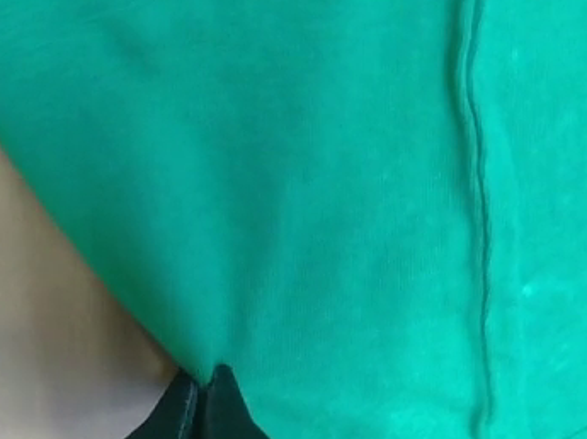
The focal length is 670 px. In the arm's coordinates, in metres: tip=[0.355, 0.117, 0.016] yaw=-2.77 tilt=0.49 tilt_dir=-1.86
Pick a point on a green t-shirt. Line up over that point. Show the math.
Green t-shirt: at (409, 150)
Going straight down, the gripper lands at: (200, 372)
Gap right in the image ≈ 0.047 m
Gap up in the image ≈ 0.047 m
Image right, in the arm's axes = (cos(yaw), sin(yaw)) = (cos(-2.77), sin(-2.77)) = (-0.932, -0.363)
Image up, in the arm's axes = (-sin(yaw), cos(yaw)) = (0.363, -0.932)
Move = gap right × image right + gap up × image up = 0.047 × (-0.932, -0.363) + 0.047 × (0.363, -0.932) = (-0.027, -0.061) m
Target = tip + move = (0.355, 0.117) + (-0.027, -0.061) = (0.328, 0.056) m
Length of the move = √((-0.027)² + (-0.061)²) = 0.067 m
Lined up already (within 0.02 m)? 0.067 ≥ 0.02, so no
